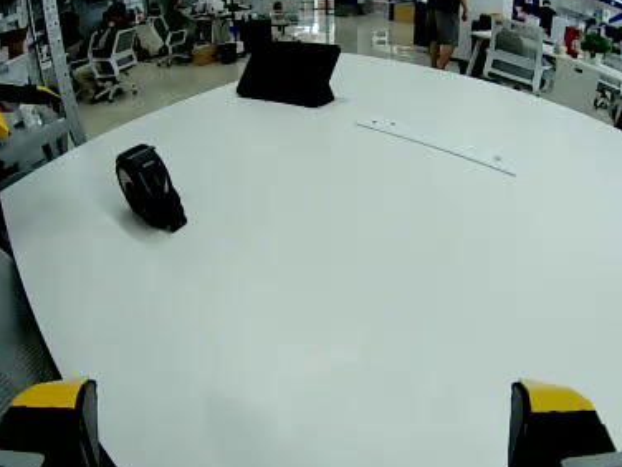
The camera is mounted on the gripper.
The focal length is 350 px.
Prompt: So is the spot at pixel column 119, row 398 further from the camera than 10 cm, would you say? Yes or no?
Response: yes

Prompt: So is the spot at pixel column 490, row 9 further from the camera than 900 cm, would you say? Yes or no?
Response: no

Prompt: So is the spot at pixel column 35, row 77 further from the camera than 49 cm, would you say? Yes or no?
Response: yes

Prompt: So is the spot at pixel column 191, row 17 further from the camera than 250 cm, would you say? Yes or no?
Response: yes

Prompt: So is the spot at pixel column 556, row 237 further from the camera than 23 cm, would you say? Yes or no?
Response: yes

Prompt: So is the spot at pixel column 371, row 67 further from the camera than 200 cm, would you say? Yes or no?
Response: no

